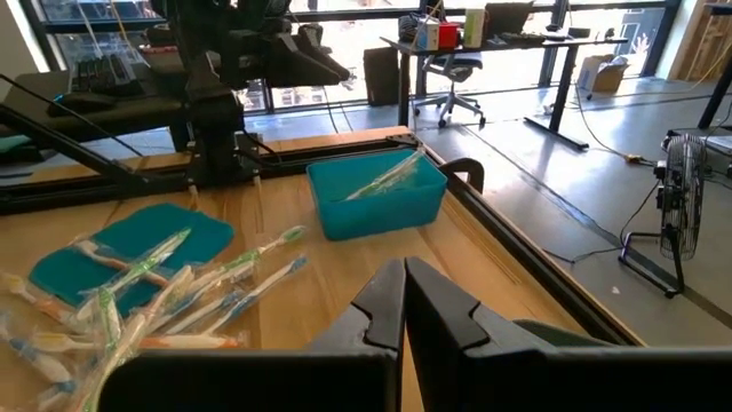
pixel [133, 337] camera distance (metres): 0.33
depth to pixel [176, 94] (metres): 0.91
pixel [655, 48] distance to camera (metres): 4.48
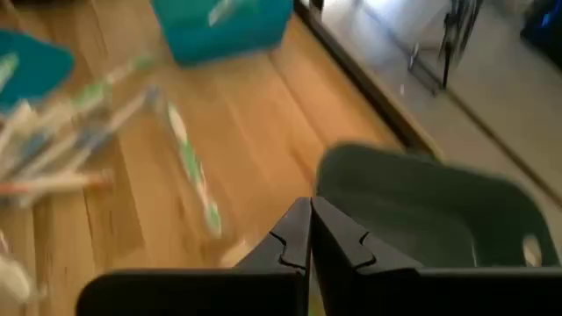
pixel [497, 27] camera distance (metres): 2.31
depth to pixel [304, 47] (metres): 0.46
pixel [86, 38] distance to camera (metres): 0.41
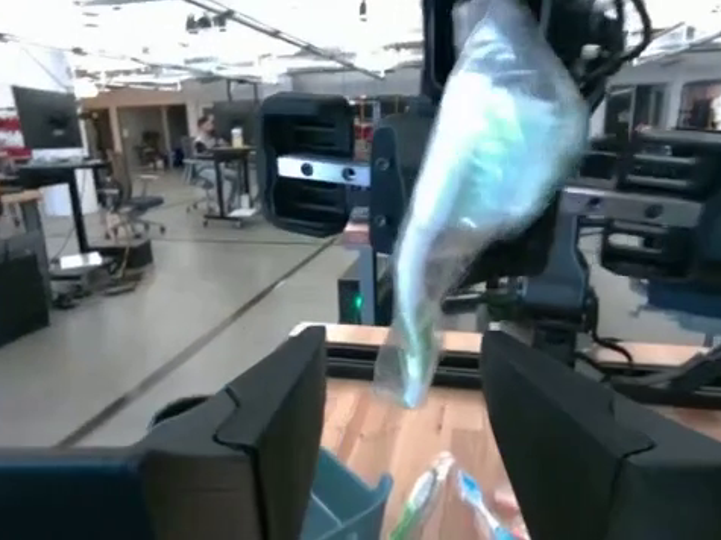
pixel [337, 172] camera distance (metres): 0.22
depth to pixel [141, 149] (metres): 5.66
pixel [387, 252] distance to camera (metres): 0.21
